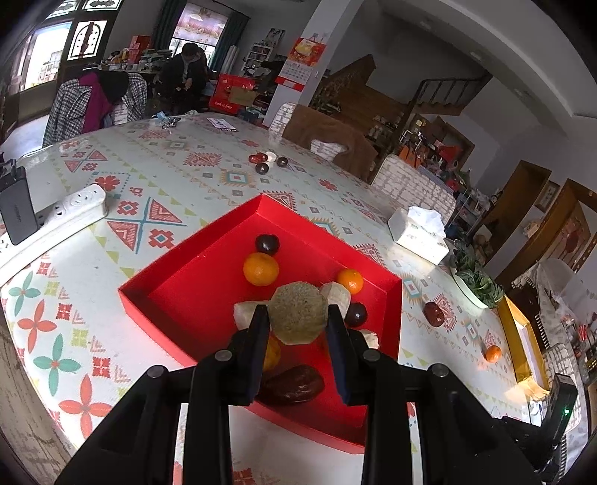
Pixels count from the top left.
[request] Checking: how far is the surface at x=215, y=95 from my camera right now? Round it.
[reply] Around 215 cm
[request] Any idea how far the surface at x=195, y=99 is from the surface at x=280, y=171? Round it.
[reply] Around 317 cm
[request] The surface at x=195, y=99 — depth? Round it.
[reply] Around 252 cm
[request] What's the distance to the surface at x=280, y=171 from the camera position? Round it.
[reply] Around 51 cm
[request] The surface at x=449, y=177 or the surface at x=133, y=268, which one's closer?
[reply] The surface at x=133, y=268
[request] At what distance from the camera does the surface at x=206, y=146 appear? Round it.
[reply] Around 47 cm
